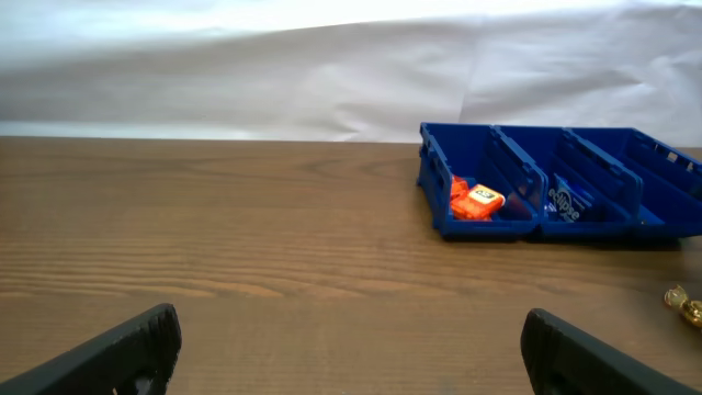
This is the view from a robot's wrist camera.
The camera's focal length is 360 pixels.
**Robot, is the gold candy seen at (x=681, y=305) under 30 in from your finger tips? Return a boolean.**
true

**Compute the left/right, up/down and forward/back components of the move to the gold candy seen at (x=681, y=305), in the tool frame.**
11.6 in right, 6.1 in down and 7.6 in forward

